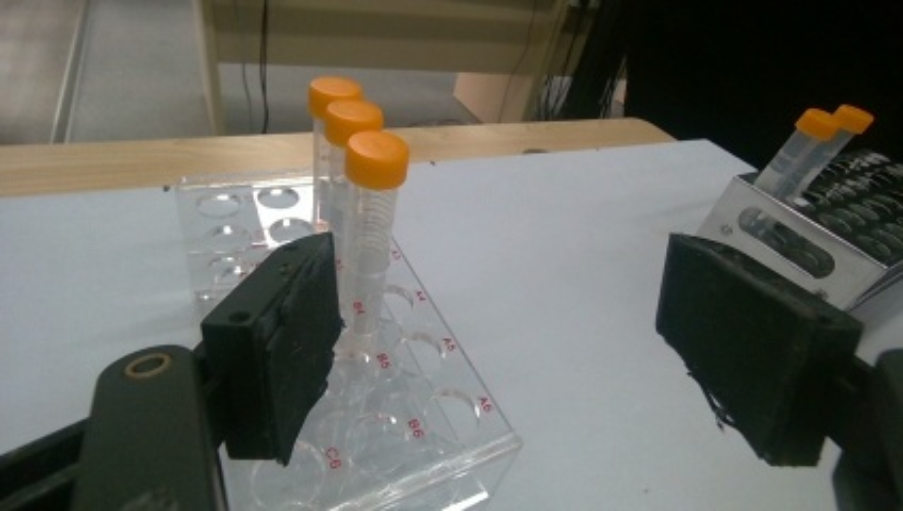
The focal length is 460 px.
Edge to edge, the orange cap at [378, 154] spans 2.0cm.
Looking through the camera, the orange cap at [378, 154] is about 14.6cm away.
